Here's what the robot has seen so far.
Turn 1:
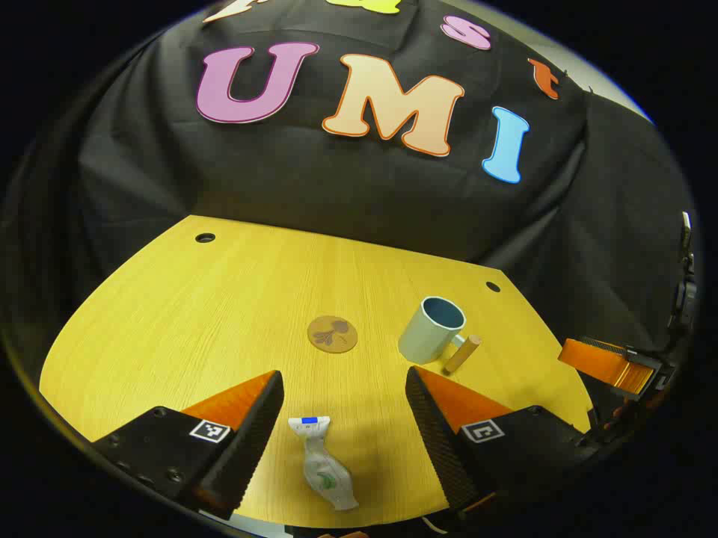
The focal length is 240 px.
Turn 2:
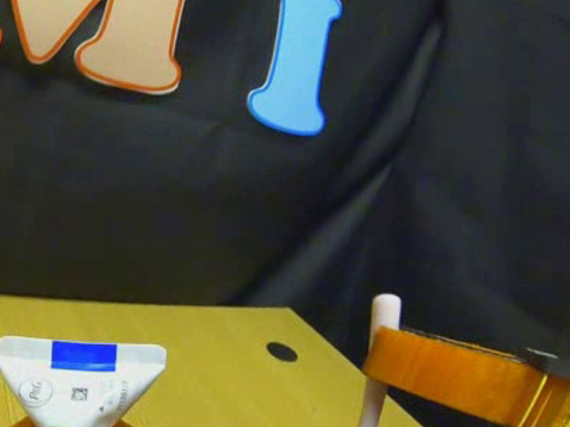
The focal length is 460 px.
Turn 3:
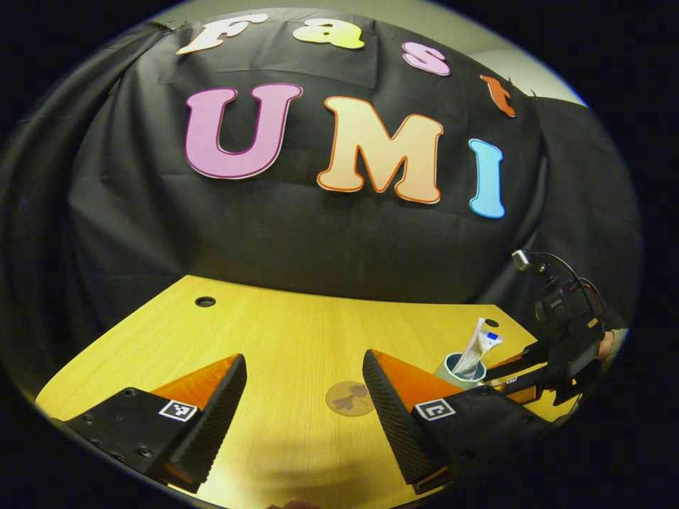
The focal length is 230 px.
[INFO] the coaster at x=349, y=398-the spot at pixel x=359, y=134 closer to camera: the coaster at x=349, y=398
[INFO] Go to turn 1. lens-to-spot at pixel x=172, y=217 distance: 577 mm
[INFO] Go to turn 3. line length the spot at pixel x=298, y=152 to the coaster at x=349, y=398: 601 mm
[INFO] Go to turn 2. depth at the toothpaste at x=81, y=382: 111 mm
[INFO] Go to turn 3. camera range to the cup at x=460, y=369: 282 mm
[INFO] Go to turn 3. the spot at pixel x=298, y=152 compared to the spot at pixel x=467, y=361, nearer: the spot at pixel x=467, y=361
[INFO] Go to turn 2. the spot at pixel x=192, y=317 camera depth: 717 mm
